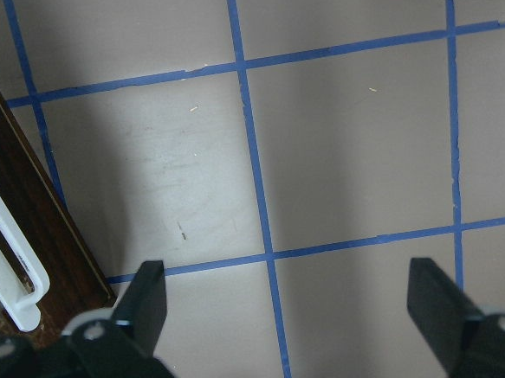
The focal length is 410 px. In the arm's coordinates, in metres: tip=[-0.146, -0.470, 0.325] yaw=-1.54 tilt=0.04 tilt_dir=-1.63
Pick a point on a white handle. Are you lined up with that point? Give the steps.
White handle: at (20, 304)
Going straight down, the gripper lands at: (263, 144)
Error right in the picture ≈ -0.208 m
Error up in the picture ≈ -0.104 m
Picture right, in the arm's axes = (cos(yaw), sin(yaw)) = (cos(-1.54), sin(-1.54)) = (0.031, -1.000)
Picture up, in the arm's axes = (-sin(yaw), cos(yaw)) = (1.000, 0.031)
Move = error right × picture right + error up × picture up = -0.208 × (0.031, -1.000) + (-0.104) × (1.000, 0.031) = (-0.110, 0.205) m
New position = tip + move = (-0.146, -0.470) + (-0.110, 0.205) = (-0.256, -0.265) m
Length of the move = √((-0.110)² + 0.205²) = 0.233 m
Lined up (within 0.02 m)? 0.233 ≥ 0.02, so no
